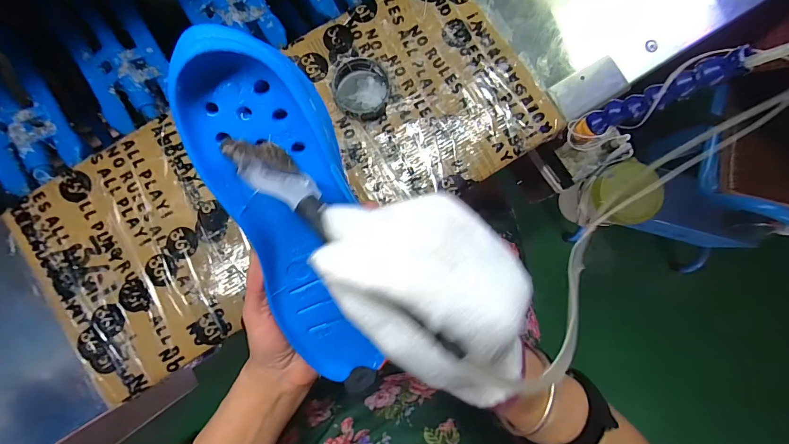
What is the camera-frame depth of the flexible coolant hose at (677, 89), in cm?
34.5
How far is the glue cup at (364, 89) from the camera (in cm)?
40.0
